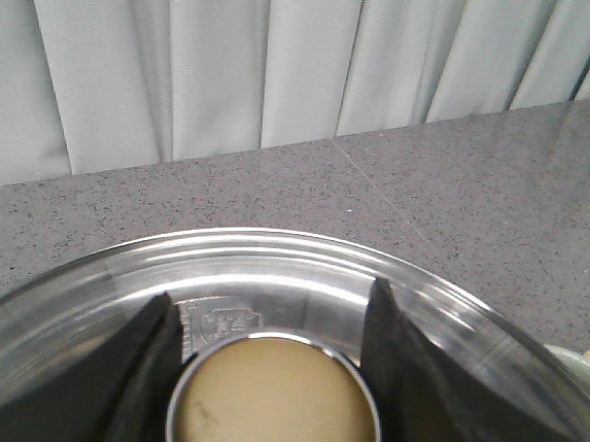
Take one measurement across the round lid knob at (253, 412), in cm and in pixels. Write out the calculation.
Physical size ≈ 4.0 cm
Edge pixels: (167, 412), (378, 412)
Size in the image = 378 - 167 = 211 px
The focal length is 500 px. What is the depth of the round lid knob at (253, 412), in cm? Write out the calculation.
Depth = focal length · physical size / size in the image = 500 · 4.0 / 211 = 9.5 cm
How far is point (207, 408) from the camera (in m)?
0.09
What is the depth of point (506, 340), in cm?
18.7
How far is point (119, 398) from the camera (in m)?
0.08
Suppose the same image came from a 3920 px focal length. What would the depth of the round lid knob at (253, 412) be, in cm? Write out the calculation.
Depth = focal length · physical size / size in the image = 3920 · 4.0 / 211 = 74.3 cm
